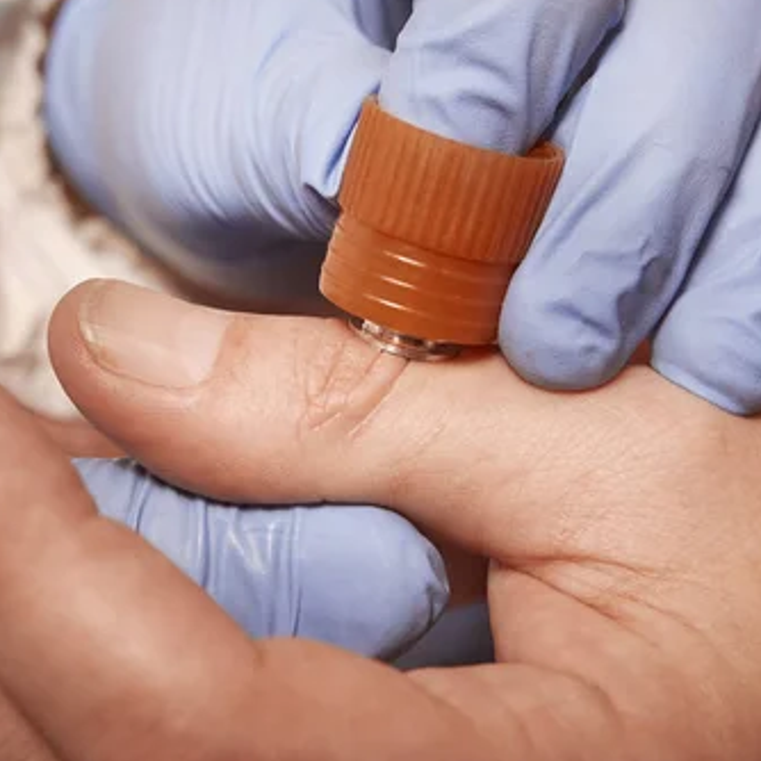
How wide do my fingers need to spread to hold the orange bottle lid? 2.3 cm
